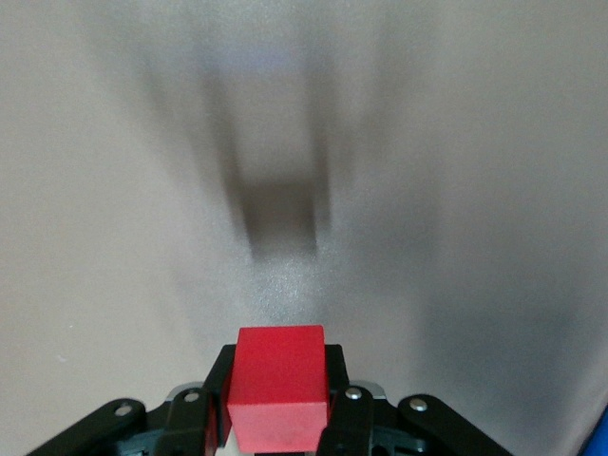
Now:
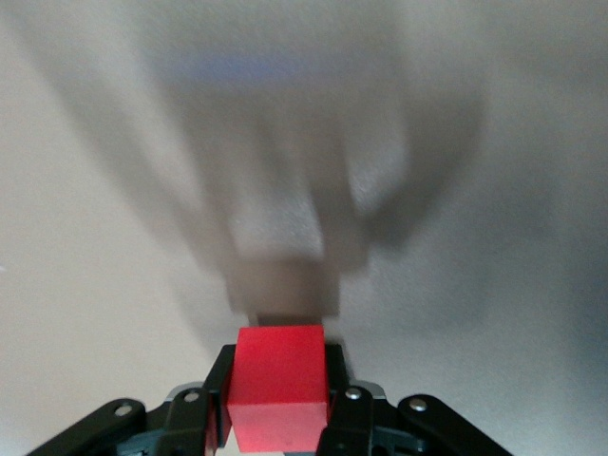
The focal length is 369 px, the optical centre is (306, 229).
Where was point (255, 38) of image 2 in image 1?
[267, 251]
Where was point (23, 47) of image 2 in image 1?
[126, 243]
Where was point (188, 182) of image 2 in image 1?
[212, 315]
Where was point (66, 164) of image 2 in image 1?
[132, 301]
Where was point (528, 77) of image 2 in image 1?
[411, 278]
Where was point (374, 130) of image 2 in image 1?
[329, 296]
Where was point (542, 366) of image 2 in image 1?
hidden
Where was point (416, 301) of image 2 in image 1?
hidden
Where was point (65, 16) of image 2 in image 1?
[158, 231]
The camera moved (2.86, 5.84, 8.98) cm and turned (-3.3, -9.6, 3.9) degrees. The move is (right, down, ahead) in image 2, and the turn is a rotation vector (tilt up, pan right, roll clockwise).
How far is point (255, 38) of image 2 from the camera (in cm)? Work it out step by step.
Match in image 1: (267, 251)
Lens distortion: small
Without the rotation = (267, 251) rotated by (3.3, 9.6, -3.9) degrees = (330, 230)
Disparity in y = 230 − 38 = 192 px
Pixels from centre = 230 − 229 = 1 px
Depth = (focal length × move down − pixels from centre × move ahead) ÷ disparity = (369 × 5.84 − 1 × 8.98) ÷ 192 = (2154.96 − 8.98) ÷ 192 = 2145.98 ÷ 192 = 11.2 cm
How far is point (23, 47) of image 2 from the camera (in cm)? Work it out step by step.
Match in image 1: (126, 243)
Lens distortion: small
Without the rotation = (126, 243) rotated by (3.3, 9.6, -3.9) degrees = (198, 231)
Disparity in y = 231 − 47 = 184 px
Pixels from centre = 231 − 229 = 2 px
Depth = (focal length × move down − pixels from centre × move ahead) ÷ disparity = (369 × 5.84 − 2 × 8.98) ÷ 184 = (2154.96 − 17.96) ÷ 184 = 2137 ÷ 184 = 11.6 cm
